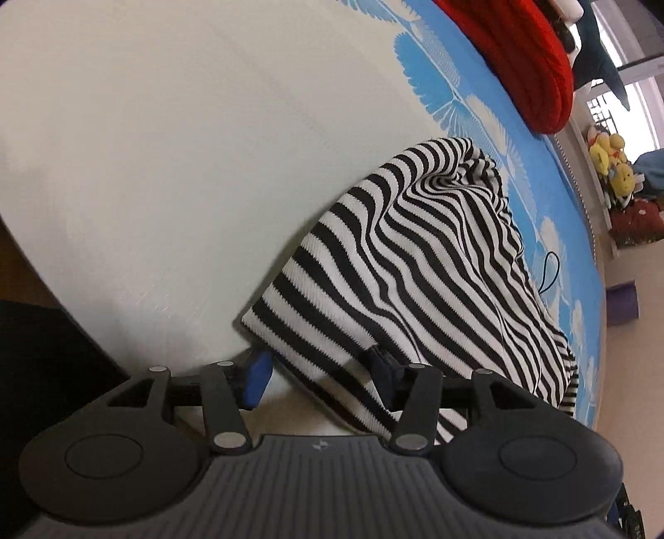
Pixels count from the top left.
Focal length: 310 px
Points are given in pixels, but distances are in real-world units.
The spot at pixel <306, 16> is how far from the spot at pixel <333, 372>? 33.1 cm
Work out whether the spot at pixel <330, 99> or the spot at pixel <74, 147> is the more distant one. the spot at pixel <330, 99>
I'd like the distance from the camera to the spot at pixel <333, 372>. 15.3 cm
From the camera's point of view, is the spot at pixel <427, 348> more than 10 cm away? yes
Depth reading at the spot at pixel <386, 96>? 27.2 cm
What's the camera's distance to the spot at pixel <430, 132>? 30.3 cm
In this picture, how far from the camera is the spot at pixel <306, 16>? 23.7 cm
